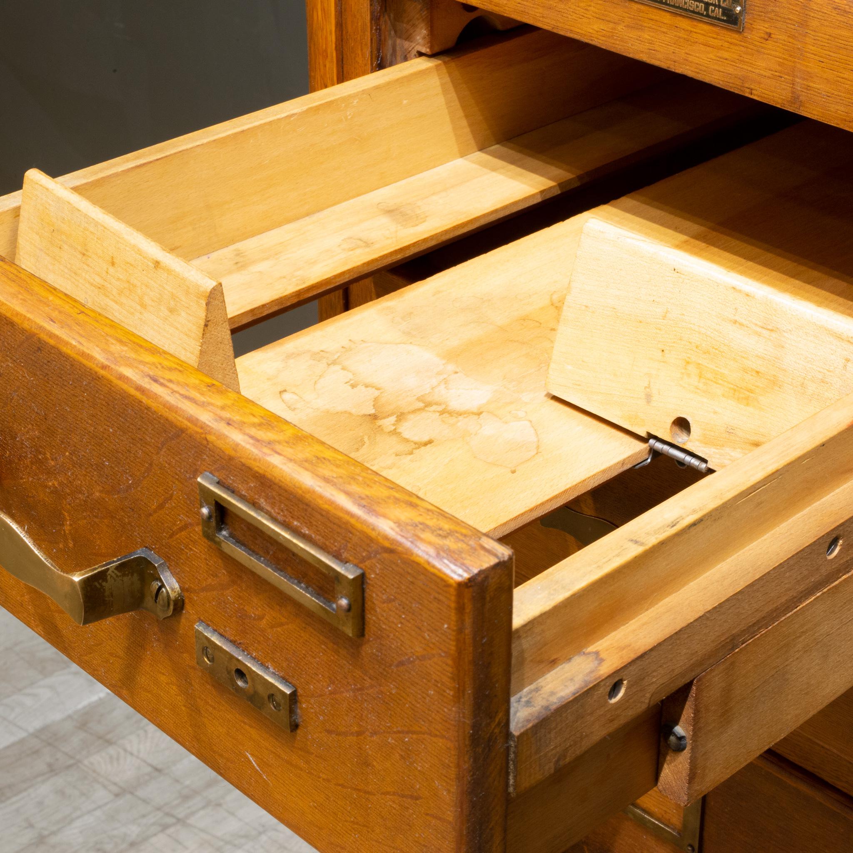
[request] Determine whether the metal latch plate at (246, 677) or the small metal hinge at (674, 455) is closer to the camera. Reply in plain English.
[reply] Comparing how far the metal latch plate at (246, 677) and the small metal hinge at (674, 455) are from the camera, the nearer is the metal latch plate.
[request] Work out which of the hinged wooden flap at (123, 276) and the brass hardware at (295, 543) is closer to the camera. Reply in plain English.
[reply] From the camera's viewpoint, the closer of the hinged wooden flap at (123, 276) and the brass hardware at (295, 543) is the brass hardware.
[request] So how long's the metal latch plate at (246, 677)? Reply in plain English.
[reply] The longest measurement of the metal latch plate at (246, 677) is around 5.0 cm.
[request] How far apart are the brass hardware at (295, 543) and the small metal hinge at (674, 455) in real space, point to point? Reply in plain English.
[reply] The brass hardware at (295, 543) and the small metal hinge at (674, 455) are 27.8 cm apart.
